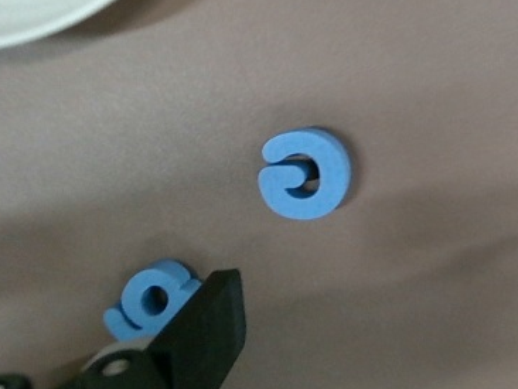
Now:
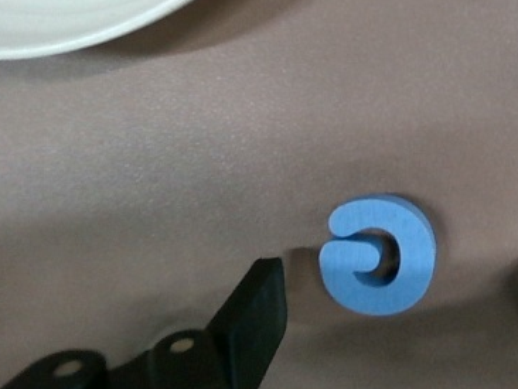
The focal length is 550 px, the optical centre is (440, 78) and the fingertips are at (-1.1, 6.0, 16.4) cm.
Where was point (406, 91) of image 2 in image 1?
[315, 45]
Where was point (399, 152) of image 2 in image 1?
[315, 93]
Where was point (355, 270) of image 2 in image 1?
[287, 187]
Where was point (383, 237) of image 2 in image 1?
[306, 160]
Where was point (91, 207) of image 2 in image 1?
[76, 159]
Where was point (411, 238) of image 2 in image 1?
[326, 158]
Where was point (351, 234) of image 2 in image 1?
[280, 160]
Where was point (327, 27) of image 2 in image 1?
out of view
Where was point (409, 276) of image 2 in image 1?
[328, 187]
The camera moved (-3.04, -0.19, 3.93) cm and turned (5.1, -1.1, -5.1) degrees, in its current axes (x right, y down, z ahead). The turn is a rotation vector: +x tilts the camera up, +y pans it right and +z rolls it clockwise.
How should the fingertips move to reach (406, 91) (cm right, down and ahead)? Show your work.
In image 1: (315, 45)
Lens distortion: small
With the camera's turn undone = (315, 45) rotated by (-5.1, 1.1, 5.1) degrees = (328, 84)
Shift in x = 328 - 406 = -78 px
Pixels from centre = 328 - 440 = -112 px
Depth = (focal length * move right - pixels from centre * move ahead) / shift = (550 * (-3.04) - (-112) * 3.93) / (-78) = (-1672 - (-440.16)) / (-78) = -1231.84 / (-78) = 15.8 cm
Right of the camera = (x - centre x) * depth / focal length = (406 - 440) * 15.8 / 550 = -1.0 cm
Down from the camera = (y - centre y) * depth / focal length = (91 - 78) * 15.8 / 550 = 0.4 cm
From the fingertips = (right, down, depth) - fingertips = (-1.0, 0.4, 15.8) - (-1.1, 6.0, 16.4) = (0.1, -5.6, -0.6) cm
Between the fingers? no
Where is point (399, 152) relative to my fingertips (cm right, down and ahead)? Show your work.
In image 1: (315, 93)
Lens distortion: small
With the camera's turn undone = (315, 93) rotated by (-5.1, 1.1, 5.1) degrees = (322, 131)
Shift in x = 322 - 399 = -77 px
Pixels from centre = 322 - 440 = -118 px
Depth = (focal length * move right - pixels from centre * move ahead) / shift = (550 * (-3.04) - (-118) * 3.93) / (-77) = (-1672 - (-463.74)) / (-77) = -1208.26 / (-77) = 15.7 cm
Right of the camera = (x - centre x) * depth / focal length = (399 - 440) * 15.7 / 550 = -1.2 cm
Down from the camera = (y - centre y) * depth / focal length = (152 - 78) * 15.7 / 550 = 2.1 cm
From the fingertips = (right, down, depth) - fingertips = (-1.2, 2.1, 15.7) - (-1.1, 6.0, 16.4) = (-0.1, -3.9, -0.7) cm
Between the fingers? no
